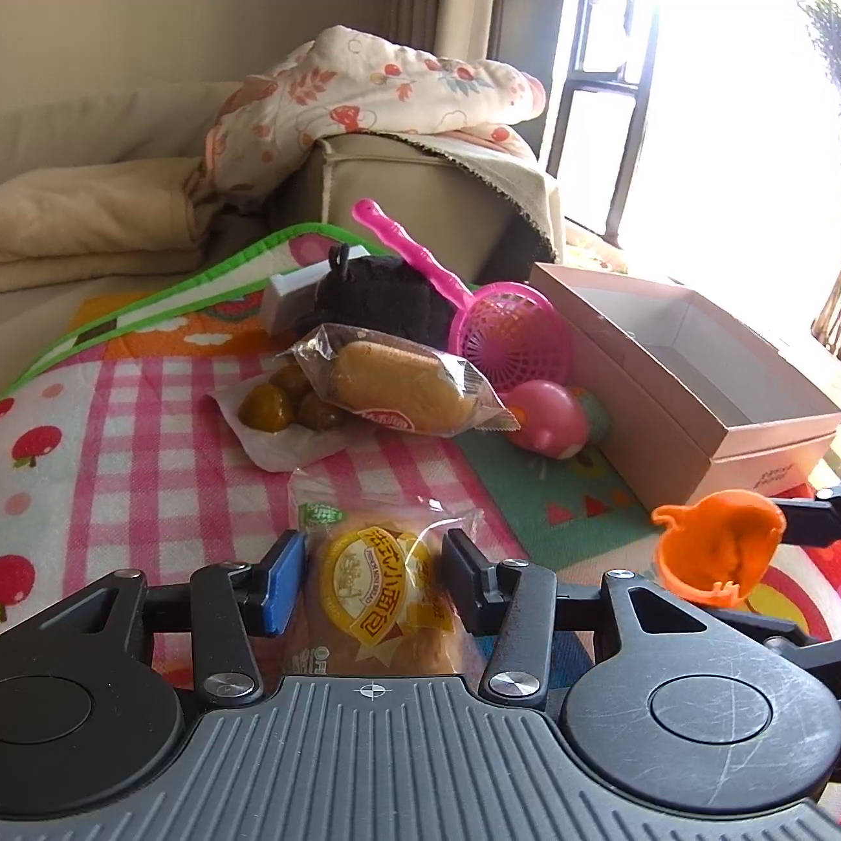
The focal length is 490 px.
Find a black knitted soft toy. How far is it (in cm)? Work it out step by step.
Location: (374, 293)
Edges: (316, 288), (450, 303)
Size in the image = √((450 - 316)² + (303 - 288)²) = 135 px
Real size ≈ 7.9 cm
Depth = focal length × real size / size in the image = 490 × 7.9 / 135 = 28.7 cm
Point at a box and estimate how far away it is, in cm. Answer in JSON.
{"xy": [755, 427], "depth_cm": 18.2}
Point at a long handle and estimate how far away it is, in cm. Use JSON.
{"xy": [367, 211], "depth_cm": 24.6}
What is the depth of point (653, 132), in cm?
198.3
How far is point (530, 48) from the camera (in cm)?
78.7
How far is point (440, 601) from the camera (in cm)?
12.1
